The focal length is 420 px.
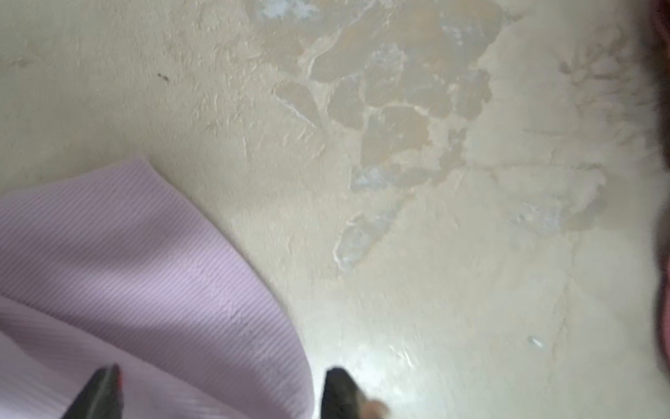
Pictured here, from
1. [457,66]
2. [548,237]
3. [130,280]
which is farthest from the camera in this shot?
[548,237]

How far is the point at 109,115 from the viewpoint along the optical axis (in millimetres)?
134

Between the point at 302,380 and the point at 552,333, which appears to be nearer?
the point at 302,380

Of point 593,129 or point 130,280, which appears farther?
point 593,129

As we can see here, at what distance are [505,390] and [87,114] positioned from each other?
0.194 m

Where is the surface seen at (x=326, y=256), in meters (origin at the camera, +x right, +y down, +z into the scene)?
(-0.005, 0.016, 0.171)

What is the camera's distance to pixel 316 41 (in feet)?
0.525

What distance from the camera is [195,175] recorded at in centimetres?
14.8

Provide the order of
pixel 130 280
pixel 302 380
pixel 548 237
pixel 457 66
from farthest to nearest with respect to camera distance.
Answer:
pixel 548 237 > pixel 457 66 > pixel 302 380 > pixel 130 280

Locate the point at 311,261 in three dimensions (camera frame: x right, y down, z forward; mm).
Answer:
(-11, 18, 169)

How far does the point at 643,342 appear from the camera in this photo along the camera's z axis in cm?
22.9

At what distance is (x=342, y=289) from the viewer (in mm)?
175

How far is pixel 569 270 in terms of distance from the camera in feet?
0.695

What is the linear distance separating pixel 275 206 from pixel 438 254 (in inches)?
2.71

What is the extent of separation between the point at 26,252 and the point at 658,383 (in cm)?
26.2

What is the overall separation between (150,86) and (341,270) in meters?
0.097

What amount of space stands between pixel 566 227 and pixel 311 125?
115 millimetres

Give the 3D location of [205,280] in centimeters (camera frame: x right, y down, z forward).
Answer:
(-4.6, 2.4, 14.8)

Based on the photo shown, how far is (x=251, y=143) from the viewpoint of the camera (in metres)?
0.155

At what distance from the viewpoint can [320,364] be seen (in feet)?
0.575

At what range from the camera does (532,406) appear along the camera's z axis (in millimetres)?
212

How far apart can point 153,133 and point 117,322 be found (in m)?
0.063
